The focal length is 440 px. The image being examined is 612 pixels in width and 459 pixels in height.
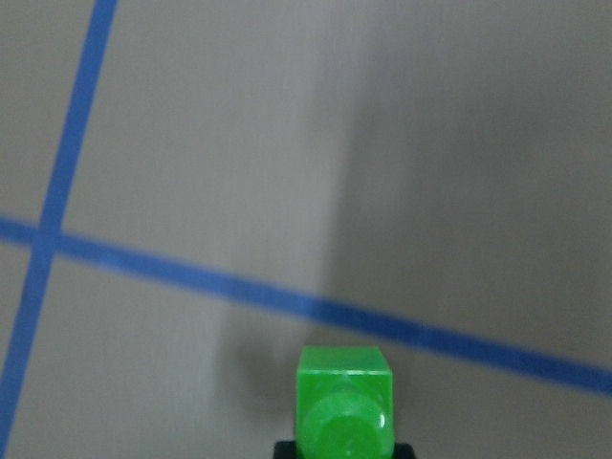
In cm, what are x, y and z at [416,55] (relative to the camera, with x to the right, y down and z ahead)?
(4.8, -7.6, 19.4)

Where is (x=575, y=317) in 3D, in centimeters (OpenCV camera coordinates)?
(11.6, 3.9, 18.9)

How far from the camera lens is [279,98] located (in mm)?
196

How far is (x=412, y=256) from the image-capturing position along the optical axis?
0.192 m

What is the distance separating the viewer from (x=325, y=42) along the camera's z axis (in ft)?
0.645

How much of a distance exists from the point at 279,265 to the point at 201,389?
6.5cm

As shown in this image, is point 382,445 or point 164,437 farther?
point 164,437

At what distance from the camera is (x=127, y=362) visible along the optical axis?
197 mm

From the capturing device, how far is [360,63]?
0.196 metres

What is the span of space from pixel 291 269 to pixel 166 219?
0.060 metres

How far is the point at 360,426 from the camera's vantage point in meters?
0.135

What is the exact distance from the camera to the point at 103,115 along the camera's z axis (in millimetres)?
200

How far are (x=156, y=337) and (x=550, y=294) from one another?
17.3 cm

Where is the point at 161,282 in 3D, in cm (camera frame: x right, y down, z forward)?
(-6.5, 2.4, 19.6)

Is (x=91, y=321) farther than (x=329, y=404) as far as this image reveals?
Yes

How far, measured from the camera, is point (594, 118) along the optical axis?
0.627ft

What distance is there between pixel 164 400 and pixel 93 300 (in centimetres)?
5.5

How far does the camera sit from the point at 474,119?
193 mm

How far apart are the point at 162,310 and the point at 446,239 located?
129mm

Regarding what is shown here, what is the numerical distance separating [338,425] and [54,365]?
0.138m

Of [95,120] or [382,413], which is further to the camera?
[95,120]
